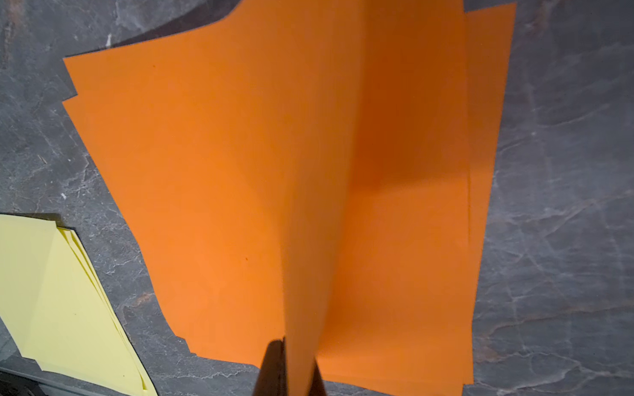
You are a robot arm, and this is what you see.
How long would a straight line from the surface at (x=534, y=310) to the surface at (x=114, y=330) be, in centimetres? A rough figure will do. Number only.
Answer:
30
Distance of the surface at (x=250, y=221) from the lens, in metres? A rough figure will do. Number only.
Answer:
0.15
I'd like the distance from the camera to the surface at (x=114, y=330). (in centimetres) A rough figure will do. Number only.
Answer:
24
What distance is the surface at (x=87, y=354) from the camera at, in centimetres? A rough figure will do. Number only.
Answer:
27
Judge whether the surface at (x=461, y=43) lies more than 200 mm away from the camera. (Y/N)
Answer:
N
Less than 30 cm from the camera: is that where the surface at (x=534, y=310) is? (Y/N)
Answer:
Y
